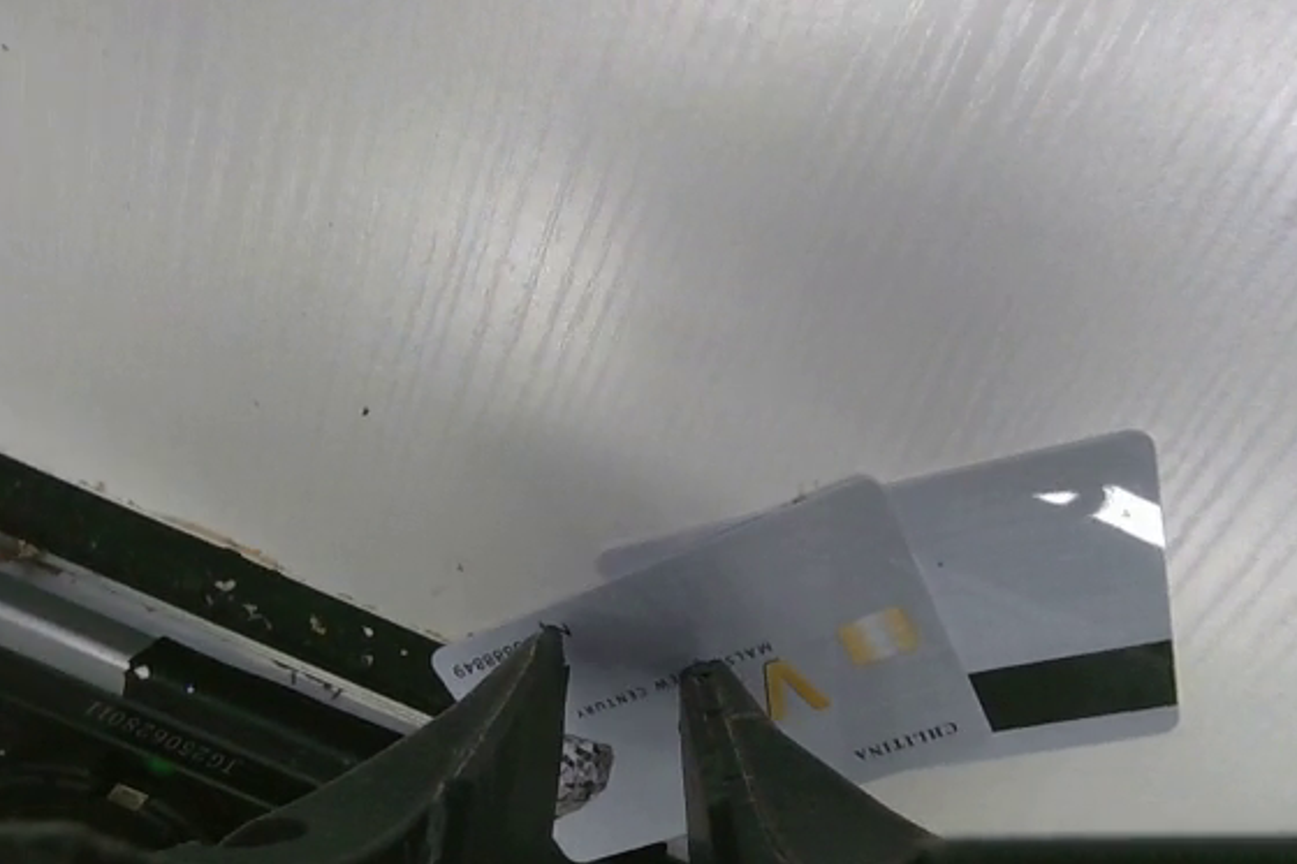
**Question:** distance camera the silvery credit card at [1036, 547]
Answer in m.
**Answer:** 0.137

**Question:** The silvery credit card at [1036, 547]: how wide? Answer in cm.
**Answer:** 3.3

